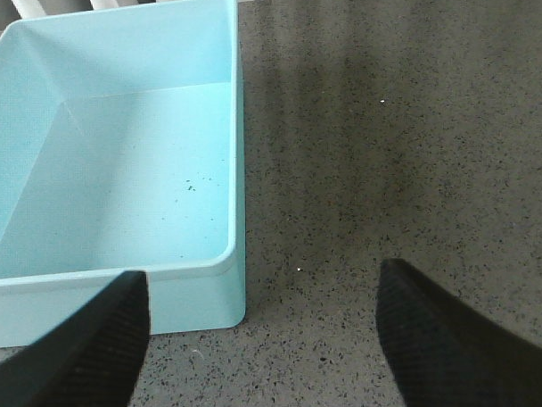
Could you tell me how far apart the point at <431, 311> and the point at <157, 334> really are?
27.7 cm

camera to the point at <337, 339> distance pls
30.9 cm

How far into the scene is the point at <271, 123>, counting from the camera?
46.0 cm

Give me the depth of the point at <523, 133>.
40.5 cm

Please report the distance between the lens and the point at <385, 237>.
35.5 cm

